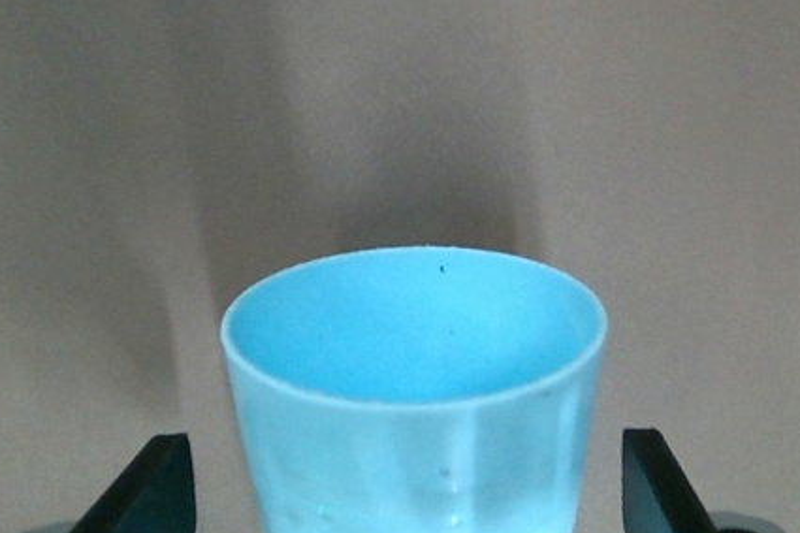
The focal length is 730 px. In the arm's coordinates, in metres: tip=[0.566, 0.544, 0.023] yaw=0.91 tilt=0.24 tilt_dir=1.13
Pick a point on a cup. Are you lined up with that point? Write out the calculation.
Cup: pixel (411, 383)
Spot straight below the gripper: (408, 445)
Gap right in the image ≈ 0.002 m
Gap up in the image ≈ 0.012 m
Image right, in the arm's axes = (cos(yaw), sin(yaw)) = (cos(0.91), sin(0.91)) = (0.614, 0.790)
Image up, in the arm's axes = (-sin(yaw), cos(yaw)) = (-0.790, 0.614)
Move = gap right · image right + gap up · image up = 0.002 · (0.614, 0.790) + 0.012 · (-0.790, 0.614) = (-0.008, 0.009) m
Goal = tip + move = (0.566, 0.544) + (-0.008, 0.009) = (0.558, 0.553) m
Length of the move = √((-0.008)² + 0.009²) = 0.012 m
Lined up (within 0.02 m)? 0.012 < 0.02, so yes
